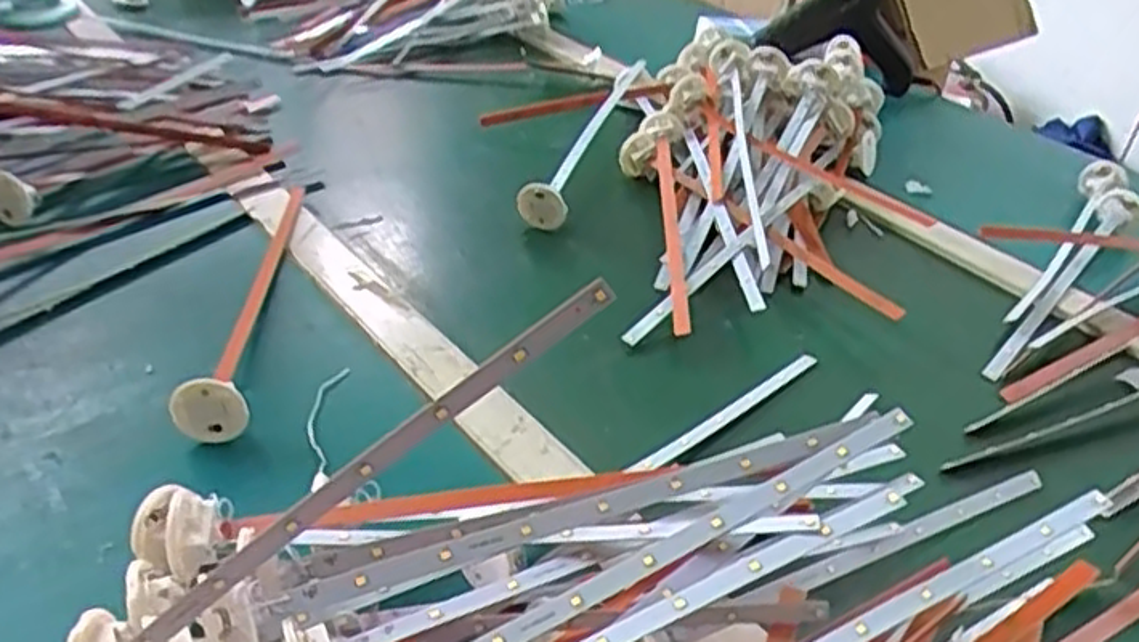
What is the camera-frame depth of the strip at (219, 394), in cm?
61.2
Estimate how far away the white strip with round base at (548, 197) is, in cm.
83.5
